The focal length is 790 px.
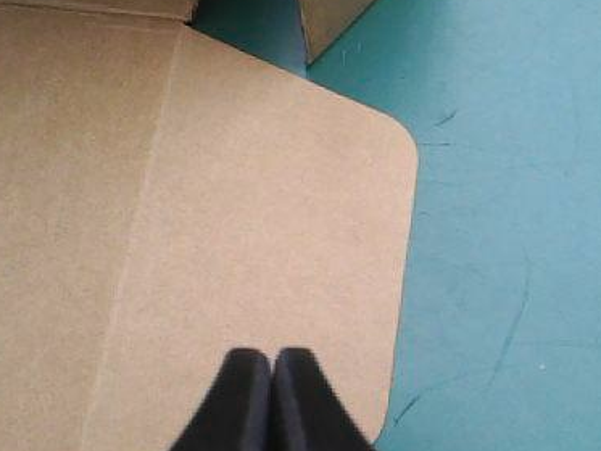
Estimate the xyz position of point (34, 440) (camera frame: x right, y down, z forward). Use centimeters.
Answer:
(-8.8, 7.1, 26.3)

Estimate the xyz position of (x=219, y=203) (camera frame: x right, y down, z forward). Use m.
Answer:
(-0.029, -0.008, 0.286)

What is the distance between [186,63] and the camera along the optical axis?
30.1 centimetres

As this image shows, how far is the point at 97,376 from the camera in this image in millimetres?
269

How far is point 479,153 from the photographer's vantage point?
285 mm

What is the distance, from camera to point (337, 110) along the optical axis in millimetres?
293

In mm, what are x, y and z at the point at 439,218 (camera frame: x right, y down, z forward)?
(48, -3, 278)

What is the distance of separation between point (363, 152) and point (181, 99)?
0.072 metres

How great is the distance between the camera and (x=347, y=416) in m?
0.099

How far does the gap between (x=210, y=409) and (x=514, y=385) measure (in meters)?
0.183

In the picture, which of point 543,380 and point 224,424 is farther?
point 543,380

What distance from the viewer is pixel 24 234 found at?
28.6cm

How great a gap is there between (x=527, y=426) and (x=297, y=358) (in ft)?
0.540

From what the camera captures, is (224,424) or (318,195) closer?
(224,424)

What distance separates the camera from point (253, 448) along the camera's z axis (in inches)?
3.56

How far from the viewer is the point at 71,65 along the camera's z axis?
0.303m

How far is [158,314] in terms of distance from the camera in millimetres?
275

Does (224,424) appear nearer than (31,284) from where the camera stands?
Yes

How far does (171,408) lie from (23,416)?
50mm

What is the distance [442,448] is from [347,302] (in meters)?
0.054

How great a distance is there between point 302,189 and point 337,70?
49mm
